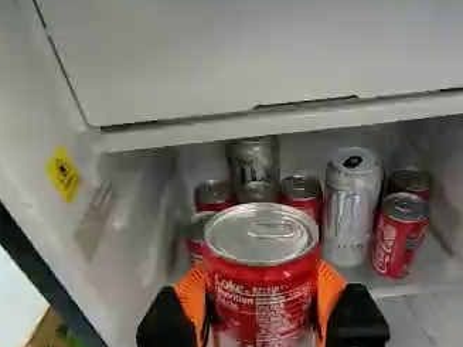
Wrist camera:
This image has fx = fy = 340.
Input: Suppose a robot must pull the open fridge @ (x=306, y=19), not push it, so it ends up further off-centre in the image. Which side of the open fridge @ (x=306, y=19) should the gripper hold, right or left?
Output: right
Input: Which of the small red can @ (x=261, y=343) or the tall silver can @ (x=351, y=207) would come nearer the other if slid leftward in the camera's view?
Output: the tall silver can
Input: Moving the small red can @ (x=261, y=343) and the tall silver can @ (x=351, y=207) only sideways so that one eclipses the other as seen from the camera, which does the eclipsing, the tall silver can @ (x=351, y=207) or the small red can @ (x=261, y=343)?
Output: the small red can
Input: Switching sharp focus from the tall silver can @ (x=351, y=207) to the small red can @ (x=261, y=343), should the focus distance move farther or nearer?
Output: nearer
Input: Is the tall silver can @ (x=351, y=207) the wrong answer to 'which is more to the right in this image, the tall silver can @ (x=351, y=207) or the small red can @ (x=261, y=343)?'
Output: no
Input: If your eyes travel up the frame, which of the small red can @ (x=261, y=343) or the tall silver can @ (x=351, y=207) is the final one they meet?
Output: the tall silver can
